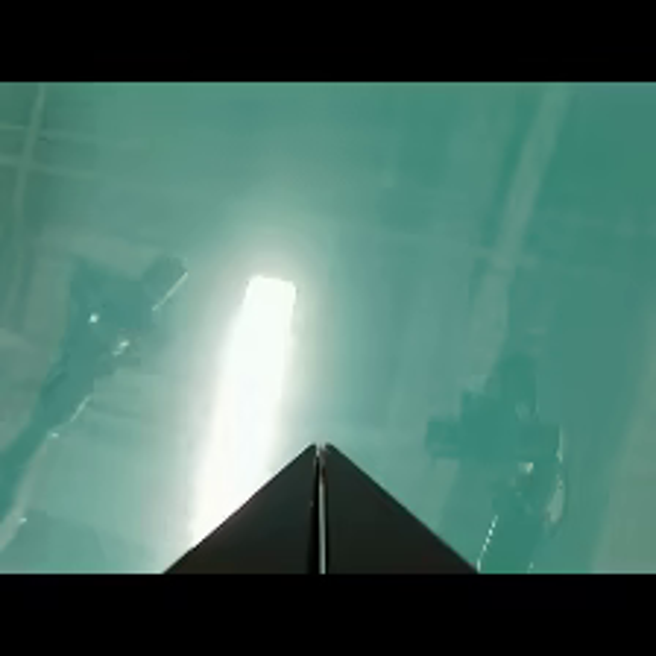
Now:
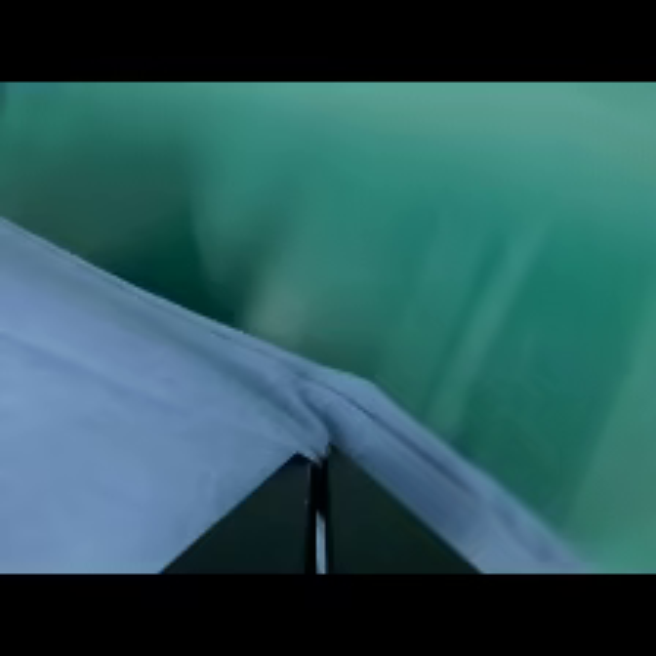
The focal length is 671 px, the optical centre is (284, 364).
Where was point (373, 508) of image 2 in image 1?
on the gripper
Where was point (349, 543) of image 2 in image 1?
on the gripper
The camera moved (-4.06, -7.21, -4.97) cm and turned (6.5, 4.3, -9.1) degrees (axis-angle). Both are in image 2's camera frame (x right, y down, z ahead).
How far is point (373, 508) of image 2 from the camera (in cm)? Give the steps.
In image 1: it moves with the camera, so can't triangulate
Depth: about 12.8 cm
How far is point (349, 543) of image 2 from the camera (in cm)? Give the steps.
In image 1: it moves with the camera, so can't triangulate
Depth: about 11.5 cm
